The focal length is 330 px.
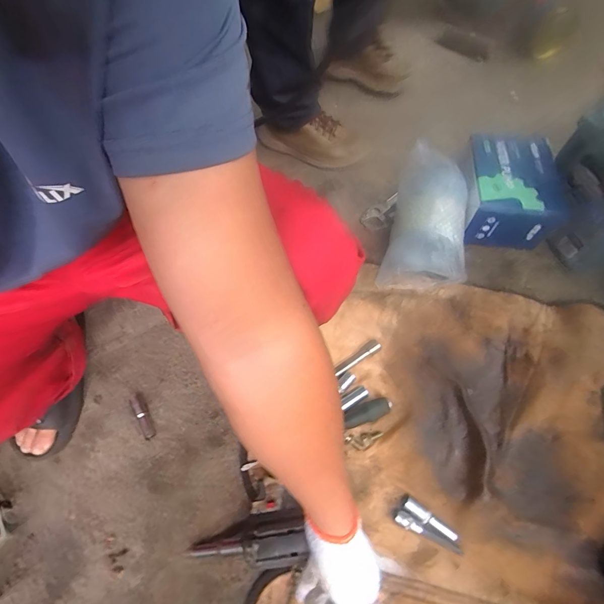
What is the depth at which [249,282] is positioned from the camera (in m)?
0.203

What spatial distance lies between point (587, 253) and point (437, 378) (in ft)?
1.573

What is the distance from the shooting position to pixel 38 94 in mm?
166

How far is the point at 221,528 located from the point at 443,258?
55.9 centimetres

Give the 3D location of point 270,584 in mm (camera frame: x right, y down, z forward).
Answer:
(-44, 399, 460)

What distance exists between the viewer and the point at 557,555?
43.8 cm

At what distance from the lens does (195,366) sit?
2.046 feet

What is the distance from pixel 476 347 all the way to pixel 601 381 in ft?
0.602

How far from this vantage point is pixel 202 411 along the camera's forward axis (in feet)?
1.911

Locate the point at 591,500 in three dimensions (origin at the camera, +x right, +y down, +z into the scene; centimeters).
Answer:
(40.7, 27.9, 45.8)

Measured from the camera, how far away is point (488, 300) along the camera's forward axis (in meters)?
0.611

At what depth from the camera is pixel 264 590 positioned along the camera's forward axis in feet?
1.499

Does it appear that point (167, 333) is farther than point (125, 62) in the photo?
Yes

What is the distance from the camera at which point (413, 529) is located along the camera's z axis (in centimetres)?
46.7

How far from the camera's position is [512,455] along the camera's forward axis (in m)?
0.499

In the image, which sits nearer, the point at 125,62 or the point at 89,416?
the point at 125,62

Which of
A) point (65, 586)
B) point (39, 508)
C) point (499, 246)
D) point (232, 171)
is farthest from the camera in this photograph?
point (499, 246)

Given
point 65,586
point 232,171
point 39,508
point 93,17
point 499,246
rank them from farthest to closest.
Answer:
point 499,246, point 39,508, point 65,586, point 232,171, point 93,17

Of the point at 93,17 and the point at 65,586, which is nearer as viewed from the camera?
the point at 93,17

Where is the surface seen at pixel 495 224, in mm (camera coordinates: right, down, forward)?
(377, -150, 633)

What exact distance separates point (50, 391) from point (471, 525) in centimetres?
64.1

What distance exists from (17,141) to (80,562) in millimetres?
595

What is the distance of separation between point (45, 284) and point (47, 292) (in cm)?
1.6
